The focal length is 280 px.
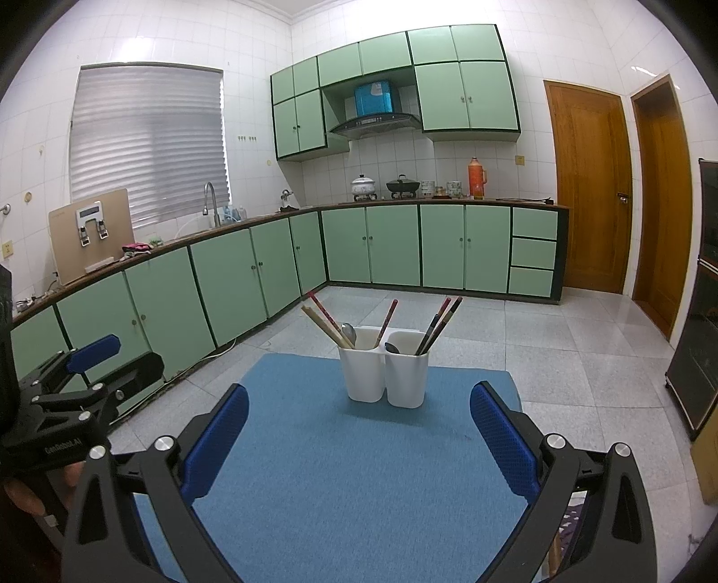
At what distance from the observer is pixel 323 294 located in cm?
254.5

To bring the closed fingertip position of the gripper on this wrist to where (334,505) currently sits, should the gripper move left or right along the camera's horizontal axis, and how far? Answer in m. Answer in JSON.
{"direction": "left", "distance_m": 0.034}

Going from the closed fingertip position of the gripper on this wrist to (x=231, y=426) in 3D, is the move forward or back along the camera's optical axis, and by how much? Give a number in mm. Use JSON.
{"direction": "back", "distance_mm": 41}

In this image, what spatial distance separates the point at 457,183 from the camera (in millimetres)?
1953

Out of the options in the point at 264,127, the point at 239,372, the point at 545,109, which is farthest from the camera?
the point at 264,127

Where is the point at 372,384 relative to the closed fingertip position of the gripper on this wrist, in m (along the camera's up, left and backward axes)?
(-0.101, -0.022, -0.338)

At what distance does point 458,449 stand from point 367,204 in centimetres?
217.9

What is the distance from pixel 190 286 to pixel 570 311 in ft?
8.751

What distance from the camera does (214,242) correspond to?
1.514 meters

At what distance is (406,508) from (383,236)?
2204 millimetres

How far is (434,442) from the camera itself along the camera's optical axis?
15.00 inches

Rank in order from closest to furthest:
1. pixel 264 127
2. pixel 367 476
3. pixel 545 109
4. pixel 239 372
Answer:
pixel 367 476 → pixel 239 372 → pixel 545 109 → pixel 264 127

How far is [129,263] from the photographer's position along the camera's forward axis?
1.030 metres

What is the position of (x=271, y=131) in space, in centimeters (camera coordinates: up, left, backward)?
(185.3, 93.0, -241.1)

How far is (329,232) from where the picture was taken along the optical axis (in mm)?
2531

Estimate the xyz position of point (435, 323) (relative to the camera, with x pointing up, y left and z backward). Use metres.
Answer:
(-0.025, -0.107, -0.377)

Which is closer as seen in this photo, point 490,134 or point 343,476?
point 343,476

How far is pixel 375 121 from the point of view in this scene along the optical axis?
197.9 cm

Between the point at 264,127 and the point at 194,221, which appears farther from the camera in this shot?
the point at 264,127

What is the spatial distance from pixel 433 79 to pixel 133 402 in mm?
3058

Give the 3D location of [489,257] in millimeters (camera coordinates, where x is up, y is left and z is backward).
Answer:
(377, -1018, -1966)

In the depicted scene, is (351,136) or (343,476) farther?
(351,136)

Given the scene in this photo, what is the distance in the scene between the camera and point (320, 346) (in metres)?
1.685

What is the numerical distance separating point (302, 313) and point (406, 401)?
71.43 inches

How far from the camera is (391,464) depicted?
0.354 m

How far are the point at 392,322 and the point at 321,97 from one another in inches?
86.76

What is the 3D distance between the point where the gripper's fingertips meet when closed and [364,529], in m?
0.274
